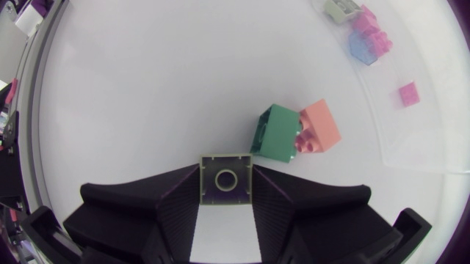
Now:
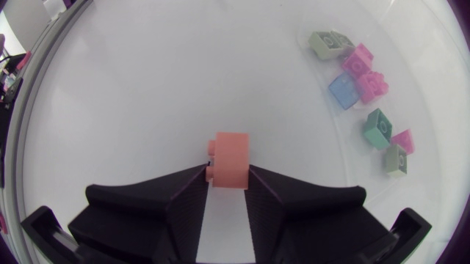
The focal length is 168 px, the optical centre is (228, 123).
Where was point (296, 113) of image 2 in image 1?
[332, 73]
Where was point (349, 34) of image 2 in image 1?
out of view
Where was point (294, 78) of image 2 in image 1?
[322, 41]
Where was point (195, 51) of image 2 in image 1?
[228, 24]
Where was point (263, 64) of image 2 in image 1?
[295, 31]
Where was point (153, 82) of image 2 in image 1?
[197, 62]
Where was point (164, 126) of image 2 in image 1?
[229, 105]
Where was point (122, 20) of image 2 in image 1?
[121, 6]
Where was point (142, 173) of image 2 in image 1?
hidden
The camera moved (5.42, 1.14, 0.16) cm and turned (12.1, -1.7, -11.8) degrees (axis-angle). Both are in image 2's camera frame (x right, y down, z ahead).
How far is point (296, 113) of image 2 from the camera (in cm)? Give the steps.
Same point in image 1: (332, 73)
Lens distortion: too large to triangulate
Depth ≈ 14.0 cm
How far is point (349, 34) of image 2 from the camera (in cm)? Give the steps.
Same point in image 1: out of view, so can't triangulate
Depth ≈ 22.1 cm
